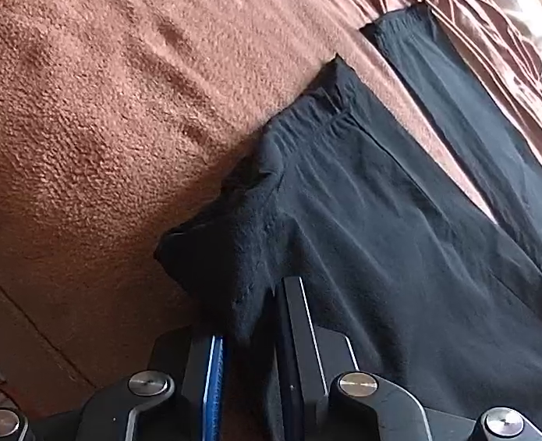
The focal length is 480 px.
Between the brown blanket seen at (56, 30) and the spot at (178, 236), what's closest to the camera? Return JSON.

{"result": "spot at (178, 236)"}

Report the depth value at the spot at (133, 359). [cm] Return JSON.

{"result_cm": 12.0}

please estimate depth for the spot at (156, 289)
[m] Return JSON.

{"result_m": 0.128}

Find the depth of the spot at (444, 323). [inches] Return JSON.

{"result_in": 8.5}

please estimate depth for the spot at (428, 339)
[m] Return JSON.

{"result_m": 0.201}

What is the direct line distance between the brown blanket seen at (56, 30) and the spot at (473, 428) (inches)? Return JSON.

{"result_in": 6.2}

